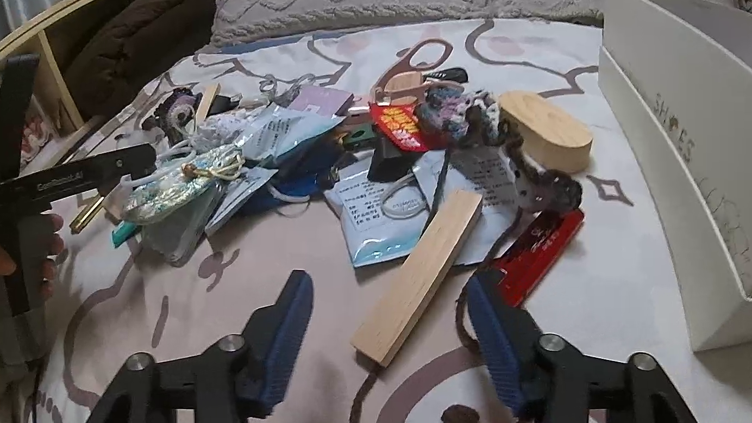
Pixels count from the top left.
- To bring the red packet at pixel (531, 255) to the wooden block at pixel (383, 331), should the robot move it toward the left or the right side of the image?
- Left.
- If the gripper fingers can only open to 0.037 m, is the wooden block at pixel (383, 331) too wide to fit between them? (yes/no)
- No.
- In the image, to move the red packet to the wooden block at pixel (383, 331), is the direction down or up?
- Down.
